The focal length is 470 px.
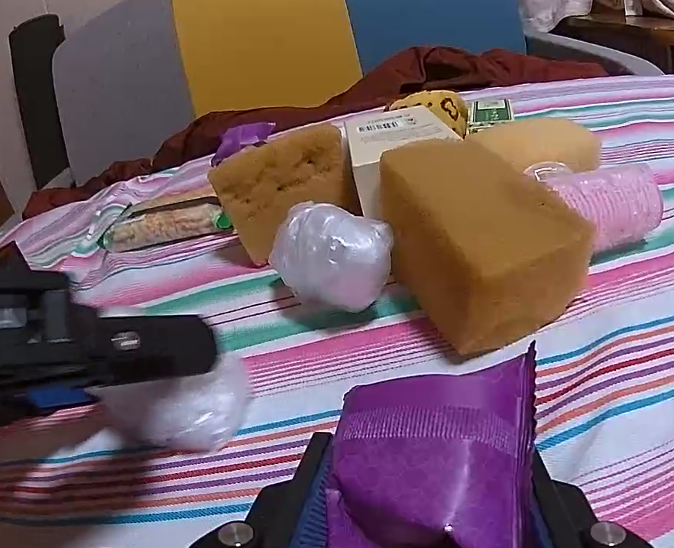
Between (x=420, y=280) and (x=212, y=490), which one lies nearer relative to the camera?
(x=212, y=490)

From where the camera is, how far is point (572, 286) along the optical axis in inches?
5.78

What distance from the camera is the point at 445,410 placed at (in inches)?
3.86

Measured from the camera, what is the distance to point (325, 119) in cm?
52.0

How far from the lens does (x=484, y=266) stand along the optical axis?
0.436 feet

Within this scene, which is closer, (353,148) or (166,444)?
(166,444)

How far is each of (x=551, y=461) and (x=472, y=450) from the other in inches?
1.59

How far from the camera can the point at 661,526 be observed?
3.24 inches

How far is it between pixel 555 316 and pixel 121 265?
274 millimetres

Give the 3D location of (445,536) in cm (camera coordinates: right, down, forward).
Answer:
(2.0, 5.2, 8.0)

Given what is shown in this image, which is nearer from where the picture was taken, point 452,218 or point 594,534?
point 594,534

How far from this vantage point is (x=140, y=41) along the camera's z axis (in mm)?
950

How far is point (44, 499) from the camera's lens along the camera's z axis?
145 millimetres

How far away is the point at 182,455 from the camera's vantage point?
149 mm

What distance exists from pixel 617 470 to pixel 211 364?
0.413ft

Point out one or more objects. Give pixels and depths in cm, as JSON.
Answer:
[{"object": "dark red cloth", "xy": [429, 68], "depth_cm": 63.9}, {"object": "purple snack packet", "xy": [445, 465], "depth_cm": 8.8}, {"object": "pink roll", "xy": [613, 206], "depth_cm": 16.9}, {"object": "multicoloured chair", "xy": [338, 7], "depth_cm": 90.3}]

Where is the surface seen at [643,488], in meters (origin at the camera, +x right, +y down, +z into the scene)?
(0.078, 0.055, 0.093)

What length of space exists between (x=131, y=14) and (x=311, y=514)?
3.945 feet
